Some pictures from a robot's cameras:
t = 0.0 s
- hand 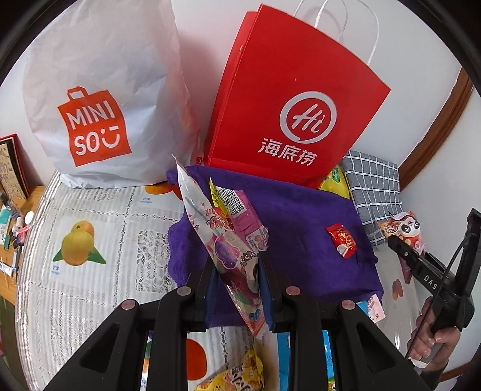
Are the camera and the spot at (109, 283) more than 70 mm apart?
Yes
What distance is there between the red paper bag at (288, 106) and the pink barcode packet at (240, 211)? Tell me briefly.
About 142 mm apart.
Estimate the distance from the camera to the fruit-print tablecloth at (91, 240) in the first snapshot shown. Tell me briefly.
Estimated at 181 mm.
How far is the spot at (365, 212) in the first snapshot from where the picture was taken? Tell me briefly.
About 327 mm from the camera.
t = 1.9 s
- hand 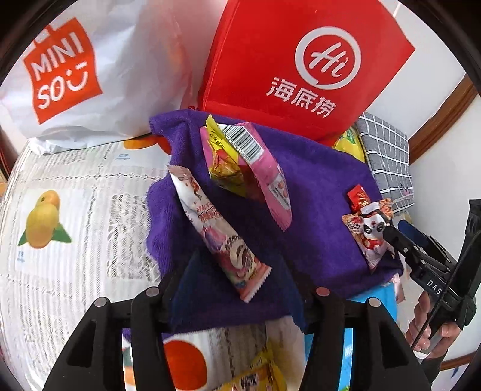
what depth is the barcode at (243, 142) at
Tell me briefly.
129 mm, roughly.
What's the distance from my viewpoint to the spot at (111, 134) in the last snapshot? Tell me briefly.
Maybe 162 mm.
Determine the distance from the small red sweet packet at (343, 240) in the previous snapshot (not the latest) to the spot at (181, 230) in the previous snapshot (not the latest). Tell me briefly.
Looks like 269 mm.
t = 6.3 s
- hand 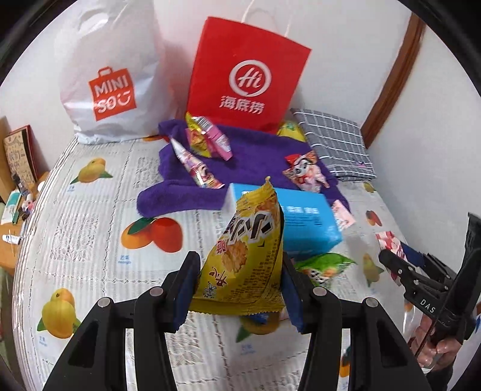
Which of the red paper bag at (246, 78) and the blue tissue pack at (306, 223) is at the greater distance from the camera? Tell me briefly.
The red paper bag is farther.
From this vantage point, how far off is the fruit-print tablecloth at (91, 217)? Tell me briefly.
The camera is 200 mm from the fruit-print tablecloth at (91, 217).
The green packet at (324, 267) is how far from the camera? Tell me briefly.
Close to 208 mm.
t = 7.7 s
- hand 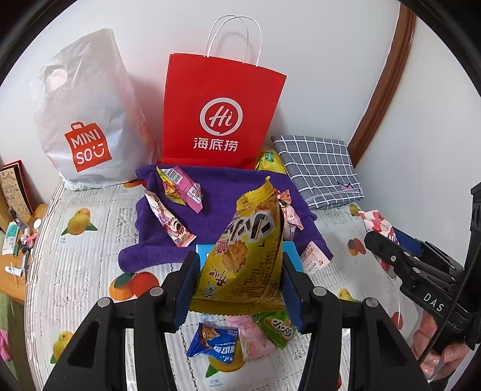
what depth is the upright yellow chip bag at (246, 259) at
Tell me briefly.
Approximately 88 mm.
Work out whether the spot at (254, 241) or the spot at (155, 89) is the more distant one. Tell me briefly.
The spot at (155, 89) lies farther out.
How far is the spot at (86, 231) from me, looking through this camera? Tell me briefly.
The depth is 254 mm.
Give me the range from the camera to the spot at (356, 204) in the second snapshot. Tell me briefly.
239 mm from the camera.
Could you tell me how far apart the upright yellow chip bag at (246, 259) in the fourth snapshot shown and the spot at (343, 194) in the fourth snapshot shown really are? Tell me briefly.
Roughly 521 mm in a straight line.
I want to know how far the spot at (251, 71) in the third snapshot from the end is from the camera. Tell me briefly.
Somewhere near 153 mm.
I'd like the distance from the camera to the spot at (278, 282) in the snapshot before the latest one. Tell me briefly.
Close to 99 mm.
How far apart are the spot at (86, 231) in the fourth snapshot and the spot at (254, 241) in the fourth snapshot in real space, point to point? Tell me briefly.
It's about 330 mm.
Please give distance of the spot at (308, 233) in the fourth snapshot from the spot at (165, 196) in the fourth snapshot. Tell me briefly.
Estimated: 301 mm.
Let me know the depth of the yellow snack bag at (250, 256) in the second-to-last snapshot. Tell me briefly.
About 87 mm.
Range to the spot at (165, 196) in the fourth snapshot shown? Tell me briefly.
About 355 mm from the camera.
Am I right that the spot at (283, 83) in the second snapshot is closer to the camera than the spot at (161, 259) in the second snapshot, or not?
No
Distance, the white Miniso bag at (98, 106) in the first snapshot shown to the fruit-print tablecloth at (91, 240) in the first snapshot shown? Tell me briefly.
They're about 163 mm apart.
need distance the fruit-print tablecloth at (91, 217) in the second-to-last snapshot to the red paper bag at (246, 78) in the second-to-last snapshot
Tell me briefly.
approx 369 mm
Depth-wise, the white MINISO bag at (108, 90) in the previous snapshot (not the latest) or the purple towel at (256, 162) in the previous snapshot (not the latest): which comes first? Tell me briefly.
Going with the white MINISO bag.
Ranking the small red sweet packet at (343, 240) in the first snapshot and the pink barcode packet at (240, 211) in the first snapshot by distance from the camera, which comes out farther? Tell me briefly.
It would be the small red sweet packet.
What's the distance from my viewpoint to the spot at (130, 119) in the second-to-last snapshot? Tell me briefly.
Maybe 281 mm.
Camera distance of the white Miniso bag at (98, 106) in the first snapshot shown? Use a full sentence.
The camera is 125 mm from the white Miniso bag at (98, 106) in the first snapshot shown.
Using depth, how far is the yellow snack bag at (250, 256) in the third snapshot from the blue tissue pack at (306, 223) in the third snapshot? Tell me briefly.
I get 155 mm.
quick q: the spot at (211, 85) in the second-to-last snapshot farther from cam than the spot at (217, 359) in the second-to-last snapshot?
Yes
